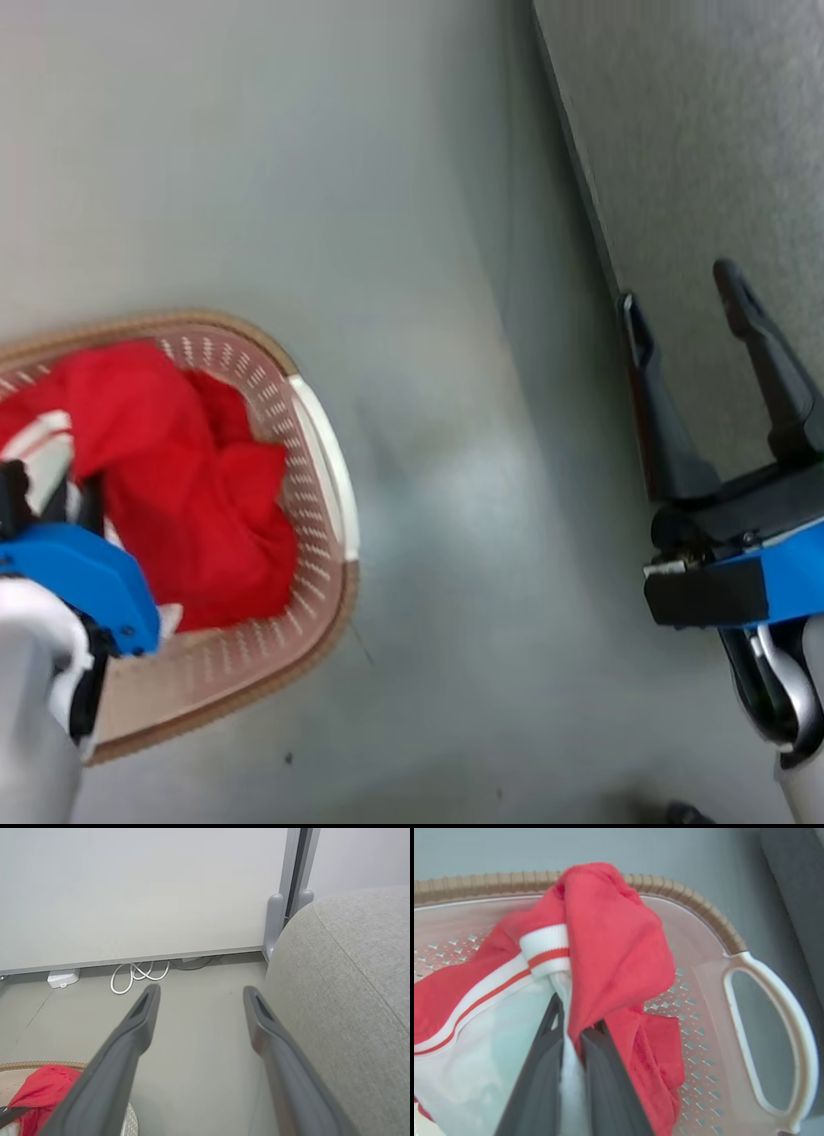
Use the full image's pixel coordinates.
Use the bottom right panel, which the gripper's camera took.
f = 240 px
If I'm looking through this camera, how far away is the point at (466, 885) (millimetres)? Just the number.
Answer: 109
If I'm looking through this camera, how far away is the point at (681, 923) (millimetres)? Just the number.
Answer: 163
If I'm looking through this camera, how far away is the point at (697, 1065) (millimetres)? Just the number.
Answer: 189
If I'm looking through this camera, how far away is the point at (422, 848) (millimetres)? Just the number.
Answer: 250
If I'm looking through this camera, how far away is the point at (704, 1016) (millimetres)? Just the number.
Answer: 179
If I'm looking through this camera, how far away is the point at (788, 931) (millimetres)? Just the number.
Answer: 396
